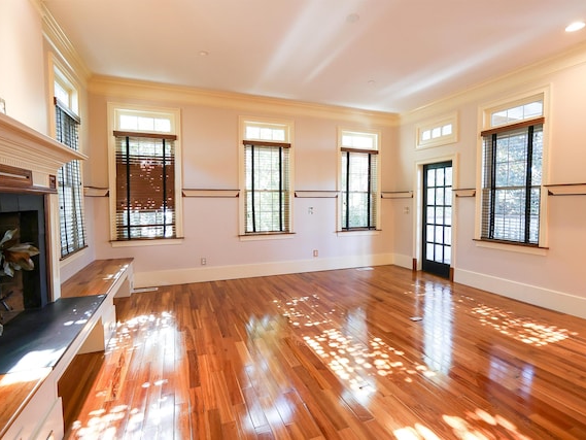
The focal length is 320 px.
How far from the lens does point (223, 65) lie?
12.8ft

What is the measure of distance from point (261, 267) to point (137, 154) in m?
2.53

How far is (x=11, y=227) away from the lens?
2.39 m

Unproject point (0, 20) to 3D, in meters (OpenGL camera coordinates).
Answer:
(-1.89, 1.29, -2.09)

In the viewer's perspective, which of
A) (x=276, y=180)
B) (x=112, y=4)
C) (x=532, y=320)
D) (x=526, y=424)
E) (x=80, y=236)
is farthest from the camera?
(x=276, y=180)

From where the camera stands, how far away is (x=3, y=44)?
211 centimetres

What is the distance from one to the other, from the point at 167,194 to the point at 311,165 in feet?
7.89

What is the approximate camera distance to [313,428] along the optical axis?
176 cm

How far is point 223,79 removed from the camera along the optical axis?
4353 mm

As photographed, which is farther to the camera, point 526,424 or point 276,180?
point 276,180

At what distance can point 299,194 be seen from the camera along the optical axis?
547cm

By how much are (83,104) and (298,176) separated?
3165 millimetres

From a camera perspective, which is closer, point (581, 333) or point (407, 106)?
point (581, 333)

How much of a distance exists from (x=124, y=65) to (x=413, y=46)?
341 cm

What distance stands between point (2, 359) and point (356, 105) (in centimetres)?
538

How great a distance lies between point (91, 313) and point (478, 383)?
2.80m

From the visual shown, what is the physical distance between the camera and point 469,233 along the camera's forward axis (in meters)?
4.66

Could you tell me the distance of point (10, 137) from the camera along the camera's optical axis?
1.82 m

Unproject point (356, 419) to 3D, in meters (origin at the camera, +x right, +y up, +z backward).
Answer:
(0.37, -1.16, -1.82)

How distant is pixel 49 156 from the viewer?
7.90 feet

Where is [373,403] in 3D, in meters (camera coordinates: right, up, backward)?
(0.50, -1.15, -1.96)

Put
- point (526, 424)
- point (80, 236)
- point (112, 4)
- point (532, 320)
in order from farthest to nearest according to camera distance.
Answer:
point (80, 236), point (532, 320), point (112, 4), point (526, 424)

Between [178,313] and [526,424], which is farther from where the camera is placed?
[178,313]
